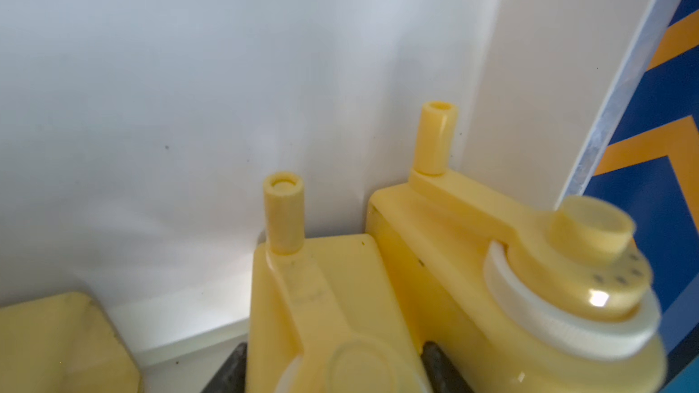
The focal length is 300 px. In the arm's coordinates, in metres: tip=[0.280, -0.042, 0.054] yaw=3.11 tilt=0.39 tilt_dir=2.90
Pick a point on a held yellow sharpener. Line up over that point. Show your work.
Held yellow sharpener: pixel (326, 311)
Going straight down, the gripper lands at: (303, 263)
Gap right in the picture ≈ -0.005 m, after correcting for the viewing angle (in raw pixels, the point is right of the landing spot)
Gap up in the picture ≈ 0.028 m, after correcting for the viewing angle (in raw pixels, the point is below the landing spot)
Picture right, in the arm's axes = (cos(yaw), sin(yaw)) = (cos(3.11), sin(3.11)) = (-1.000, 0.032)
Picture up, in the arm's axes = (-sin(yaw), cos(yaw)) = (-0.032, -1.000)
Move = gap right × picture right + gap up × picture up = -0.005 × (-1.000, 0.032) + 0.028 × (-0.032, -1.000) = (0.004, -0.028) m
Goal = tip + move = (0.280, -0.042) + (0.004, -0.028) = (0.284, -0.070) m
Length of the move = √(0.004² + (-0.028)²) = 0.028 m
Already lined up (within 0.02 m)? 0.028 ≥ 0.02, so no
